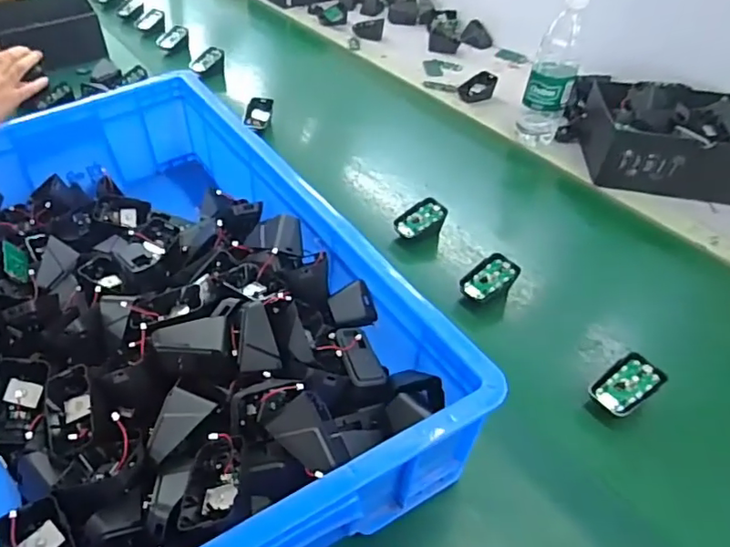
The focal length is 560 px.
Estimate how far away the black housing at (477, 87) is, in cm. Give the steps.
Edge pixels: (460, 99), (497, 77)
Actual size: about 8.0 cm
Size in pixels = sqrt((497 - 460)^2 + (99 - 77)^2) = 43 px
Depth = focal length * actual size / size in pixels = 560 * 8.0 / 43 = 104.2 cm
